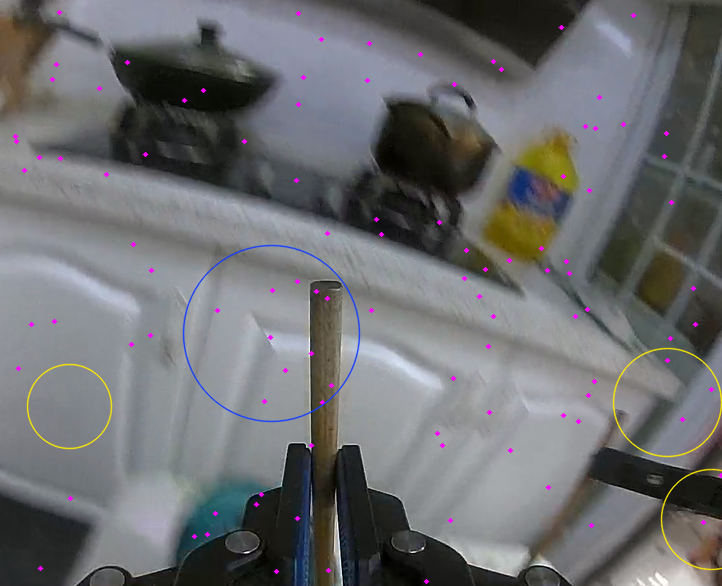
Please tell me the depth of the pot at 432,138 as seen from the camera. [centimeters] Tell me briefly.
Close to 68.3 centimeters.
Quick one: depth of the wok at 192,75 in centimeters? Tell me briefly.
Somewhere near 56.6 centimeters.
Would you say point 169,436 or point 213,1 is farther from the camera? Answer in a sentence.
Point 213,1 is farther.
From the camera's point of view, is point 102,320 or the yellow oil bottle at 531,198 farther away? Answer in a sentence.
That would be the yellow oil bottle at 531,198.
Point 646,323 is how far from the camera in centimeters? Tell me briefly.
Around 90.4 centimeters.
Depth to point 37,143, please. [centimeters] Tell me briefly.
About 49.2 centimeters from the camera.
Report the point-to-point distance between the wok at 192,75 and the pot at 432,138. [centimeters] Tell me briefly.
Straight line: 39.0 centimeters.
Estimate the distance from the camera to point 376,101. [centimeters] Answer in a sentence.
The depth is 97.2 centimeters.
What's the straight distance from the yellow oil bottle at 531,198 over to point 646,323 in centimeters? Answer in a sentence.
The distance is about 41.4 centimeters.
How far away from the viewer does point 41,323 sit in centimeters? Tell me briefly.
Maybe 49.0 centimeters.
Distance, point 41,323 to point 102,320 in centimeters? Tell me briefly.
Somewhere around 10.4 centimeters.
